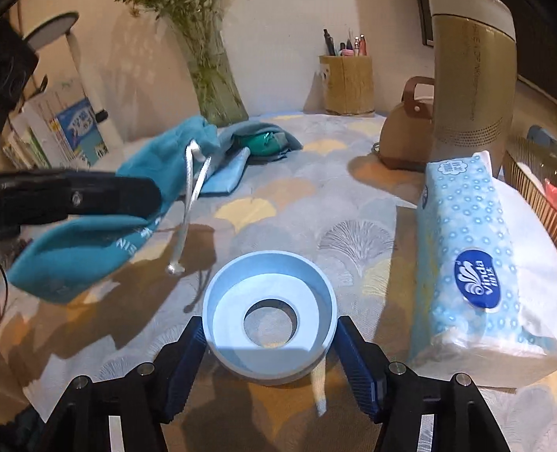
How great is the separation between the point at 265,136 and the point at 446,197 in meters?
0.194

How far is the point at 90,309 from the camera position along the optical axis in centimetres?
16.4

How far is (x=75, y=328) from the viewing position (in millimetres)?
150

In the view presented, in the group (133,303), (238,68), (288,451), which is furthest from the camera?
(238,68)

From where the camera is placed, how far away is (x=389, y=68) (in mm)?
363

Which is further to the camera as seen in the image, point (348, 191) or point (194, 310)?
point (348, 191)

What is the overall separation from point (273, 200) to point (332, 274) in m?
0.100

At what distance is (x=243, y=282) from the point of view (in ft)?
0.467

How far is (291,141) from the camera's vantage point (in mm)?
276

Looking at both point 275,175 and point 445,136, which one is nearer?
point 445,136

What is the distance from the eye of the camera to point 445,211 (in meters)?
0.116

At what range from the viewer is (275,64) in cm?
40.6

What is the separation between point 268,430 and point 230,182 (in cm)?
21.7

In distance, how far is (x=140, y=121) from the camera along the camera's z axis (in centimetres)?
53.5

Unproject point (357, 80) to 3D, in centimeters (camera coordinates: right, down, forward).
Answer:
(13.0, -24.2, 32.8)

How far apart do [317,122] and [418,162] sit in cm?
17.0

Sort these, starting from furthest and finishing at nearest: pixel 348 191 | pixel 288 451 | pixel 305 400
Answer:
pixel 348 191 → pixel 305 400 → pixel 288 451

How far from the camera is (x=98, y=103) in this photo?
44.3 centimetres

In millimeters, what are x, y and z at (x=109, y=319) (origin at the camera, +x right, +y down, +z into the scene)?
(-143, 75, 156)

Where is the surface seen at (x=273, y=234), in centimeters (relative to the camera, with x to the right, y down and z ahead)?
(-0.4, 0.7, 20.0)

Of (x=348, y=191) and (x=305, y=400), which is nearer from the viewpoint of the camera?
(x=305, y=400)

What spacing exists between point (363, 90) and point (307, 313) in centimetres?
37.3

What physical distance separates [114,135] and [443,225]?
0.720 m
